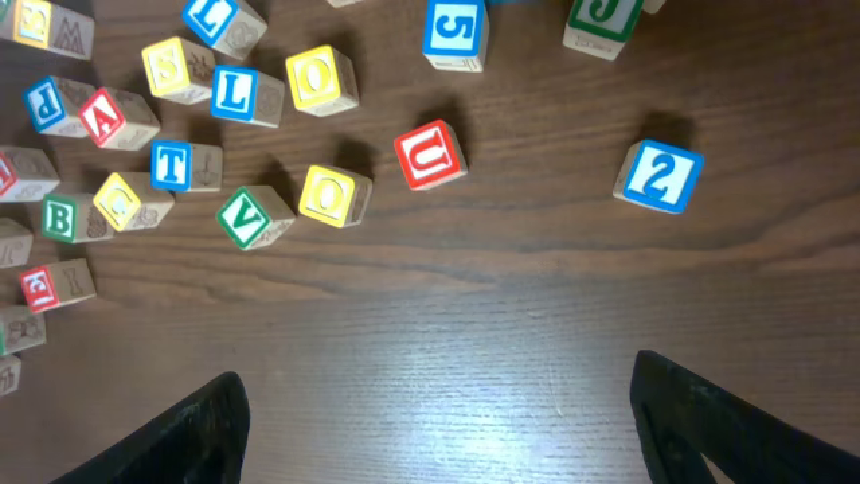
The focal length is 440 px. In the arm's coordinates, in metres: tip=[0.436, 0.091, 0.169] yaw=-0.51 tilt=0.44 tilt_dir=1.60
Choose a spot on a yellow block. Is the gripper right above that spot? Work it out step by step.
Yellow block: at (329, 187)
Spot straight below the gripper: (495, 281)
Error right in the image ~ -0.093 m
Error up in the image ~ 0.056 m
Image right, in the arm's axes = (cos(yaw), sin(yaw)) = (cos(-0.51), sin(-0.51)) = (0.873, -0.488)
Image up, in the arm's axes = (-sin(yaw), cos(yaw)) = (0.488, 0.873)
Move = error right * image right + error up * image up = -0.093 * (0.873, -0.488) + 0.056 * (0.488, 0.873) = (-0.054, 0.094) m
Target = tip + move = (0.436, 0.091) + (-0.054, 0.094) = (0.382, 0.185) m
Distance to move = sqrt((-0.054)**2 + 0.094**2) = 0.108 m
Lined up (within 0.02 m)? 0.108 >= 0.02, so no
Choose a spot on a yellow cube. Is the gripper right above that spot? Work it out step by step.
Yellow cube: at (320, 73)
Spot straight below the gripper: (495, 281)
Error right in the image ~ -0.096 m
Error up in the image ~ 0.119 m
Image right, in the arm's axes = (cos(yaw), sin(yaw)) = (cos(-0.51), sin(-0.51)) = (0.873, -0.488)
Image up, in the arm's axes = (-sin(yaw), cos(yaw)) = (0.488, 0.873)
Move = error right * image right + error up * image up = -0.096 * (0.873, -0.488) + 0.119 * (0.488, 0.873) = (-0.026, 0.151) m
Target = tip + move = (0.436, 0.091) + (-0.026, 0.151) = (0.410, 0.242) m
Distance to move = sqrt((-0.026)**2 + 0.151**2) = 0.153 m
Lined up (within 0.02 m)? 0.153 >= 0.02, so no
